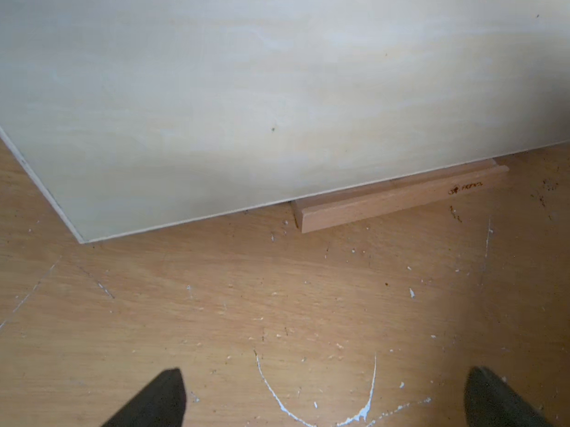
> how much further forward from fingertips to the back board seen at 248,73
approximately 10.3 cm
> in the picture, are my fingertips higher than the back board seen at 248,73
no
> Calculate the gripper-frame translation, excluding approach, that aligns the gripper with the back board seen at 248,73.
3.5 cm to the left; 7.5 cm up
